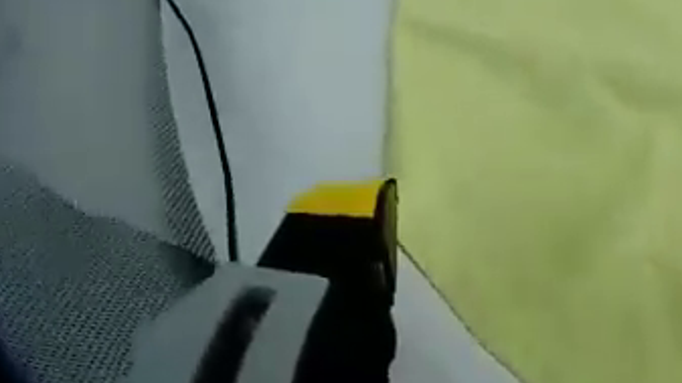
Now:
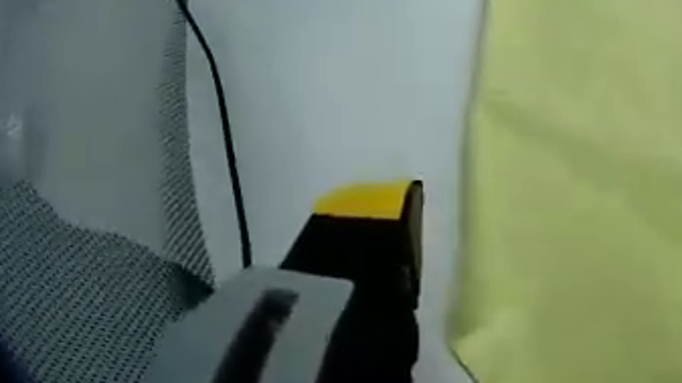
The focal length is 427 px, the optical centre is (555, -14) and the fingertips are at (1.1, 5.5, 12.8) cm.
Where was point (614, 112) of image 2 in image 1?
[519, 27]
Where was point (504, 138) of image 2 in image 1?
[421, 53]
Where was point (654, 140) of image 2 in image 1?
[552, 43]
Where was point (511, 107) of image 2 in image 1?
[428, 29]
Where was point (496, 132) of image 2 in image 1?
[415, 47]
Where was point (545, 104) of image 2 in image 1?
[458, 25]
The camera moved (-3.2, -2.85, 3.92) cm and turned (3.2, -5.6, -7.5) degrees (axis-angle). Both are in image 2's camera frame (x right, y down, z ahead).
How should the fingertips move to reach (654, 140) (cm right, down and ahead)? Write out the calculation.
Match in image 1: (552, 43)
Lens distortion: too large to triangulate
Depth by eye ≈ 17.3 cm
Right of the camera ≈ 4.3 cm
Down from the camera ≈ 6.7 cm
Offset = (right, down, depth) − fingertips = (4.3, 6.7, 17.3) − (1.1, 5.5, 12.8) = (3.2, 1.2, 4.5) cm
If I closed now, would that point be between the fingertips? no
